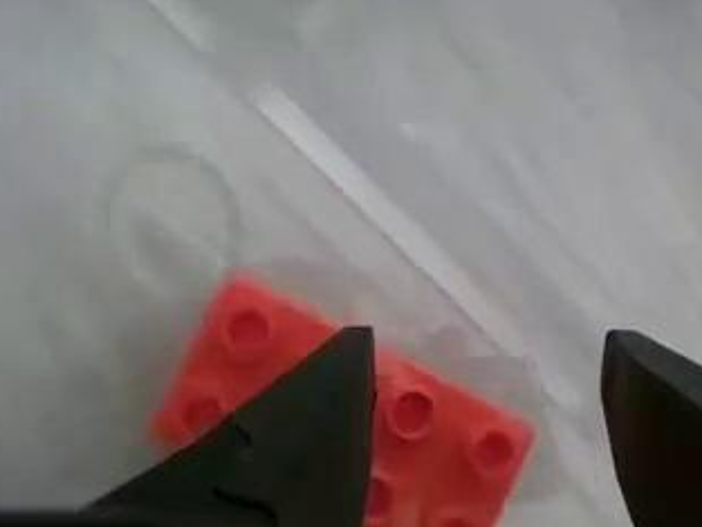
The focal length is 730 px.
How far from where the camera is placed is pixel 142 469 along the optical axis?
0.487 ft

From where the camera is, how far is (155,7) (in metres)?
0.155

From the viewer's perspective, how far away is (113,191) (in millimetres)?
152

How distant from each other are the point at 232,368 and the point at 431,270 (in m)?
0.047

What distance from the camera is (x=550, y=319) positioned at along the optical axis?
158 millimetres

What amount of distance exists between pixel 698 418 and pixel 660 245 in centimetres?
9.6

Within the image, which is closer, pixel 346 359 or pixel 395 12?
pixel 346 359

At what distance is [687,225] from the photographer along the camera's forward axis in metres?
0.162

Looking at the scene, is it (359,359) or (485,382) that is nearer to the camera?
(359,359)

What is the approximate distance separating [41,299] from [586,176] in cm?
11.8

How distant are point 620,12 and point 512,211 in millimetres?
55

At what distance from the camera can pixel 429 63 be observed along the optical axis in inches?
6.28

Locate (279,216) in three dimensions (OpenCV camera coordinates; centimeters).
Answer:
(-1.5, -1.0, 15.4)

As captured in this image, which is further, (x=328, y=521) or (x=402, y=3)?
(x=402, y=3)

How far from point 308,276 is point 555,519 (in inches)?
2.92

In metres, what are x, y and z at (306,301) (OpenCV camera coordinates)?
(-0.009, 0.008, 0.154)

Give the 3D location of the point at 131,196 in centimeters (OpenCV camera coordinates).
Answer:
(-4.4, -1.4, 15.2)

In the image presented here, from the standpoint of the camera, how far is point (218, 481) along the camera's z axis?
0.064m

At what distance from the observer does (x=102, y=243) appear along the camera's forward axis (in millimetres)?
151

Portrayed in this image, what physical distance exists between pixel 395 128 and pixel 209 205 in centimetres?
4.3

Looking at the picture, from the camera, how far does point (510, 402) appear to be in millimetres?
156
